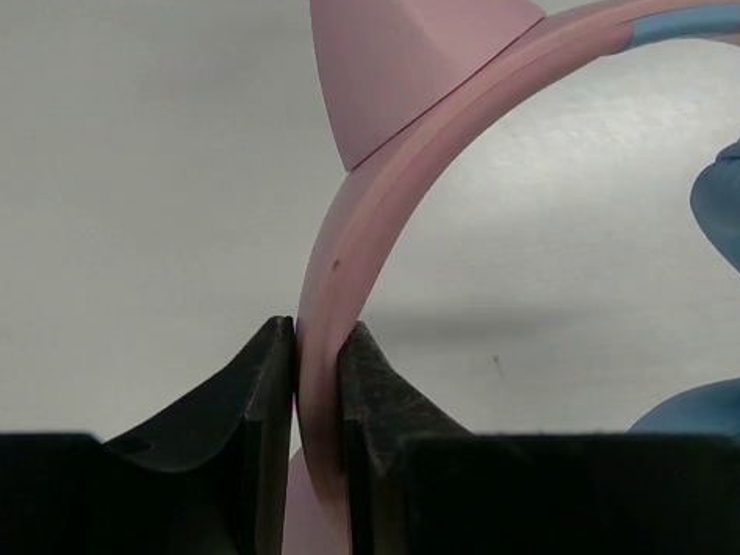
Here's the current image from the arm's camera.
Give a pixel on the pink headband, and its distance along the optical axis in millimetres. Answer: column 340, row 247, 116 mm
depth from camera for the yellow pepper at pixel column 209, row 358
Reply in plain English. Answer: I can't find the yellow pepper in this picture.
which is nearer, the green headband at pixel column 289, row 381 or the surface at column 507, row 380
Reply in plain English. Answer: The camera can't see the green headband from here.
